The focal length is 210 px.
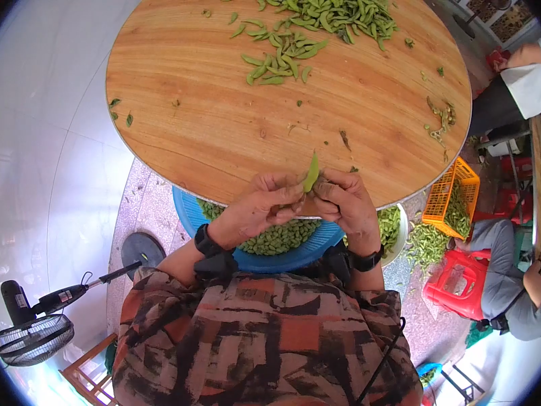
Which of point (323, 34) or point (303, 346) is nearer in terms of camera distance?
point (303, 346)

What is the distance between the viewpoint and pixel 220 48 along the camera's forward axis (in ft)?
1.160

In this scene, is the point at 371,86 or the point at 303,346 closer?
the point at 303,346

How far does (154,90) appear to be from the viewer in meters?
0.355

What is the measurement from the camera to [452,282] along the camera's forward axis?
1.063 m

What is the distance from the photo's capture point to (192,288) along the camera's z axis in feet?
1.057

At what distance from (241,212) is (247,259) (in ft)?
0.711

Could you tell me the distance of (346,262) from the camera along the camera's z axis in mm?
322

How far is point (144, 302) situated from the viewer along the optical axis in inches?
10.35

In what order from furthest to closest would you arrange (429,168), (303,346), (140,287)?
(429,168), (140,287), (303,346)

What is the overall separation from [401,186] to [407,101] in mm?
193

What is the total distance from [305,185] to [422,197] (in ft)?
4.103

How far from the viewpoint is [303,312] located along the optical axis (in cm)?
26.5

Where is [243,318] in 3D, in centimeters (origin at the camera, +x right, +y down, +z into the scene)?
(-3.6, 15.6, 24.7)

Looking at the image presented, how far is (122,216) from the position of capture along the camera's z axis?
1.140 m

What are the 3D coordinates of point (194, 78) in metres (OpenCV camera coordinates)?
(-0.159, -0.255, 0.353)

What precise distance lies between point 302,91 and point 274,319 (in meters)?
0.386

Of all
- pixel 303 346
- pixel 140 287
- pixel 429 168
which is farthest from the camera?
pixel 429 168

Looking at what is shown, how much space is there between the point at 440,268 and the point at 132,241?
2.165 metres

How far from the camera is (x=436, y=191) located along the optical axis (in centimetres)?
101.7

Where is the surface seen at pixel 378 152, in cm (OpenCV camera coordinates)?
(20.2, -9.3, 34.3)

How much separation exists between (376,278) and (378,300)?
0.046 meters

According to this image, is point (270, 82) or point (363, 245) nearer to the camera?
point (363, 245)
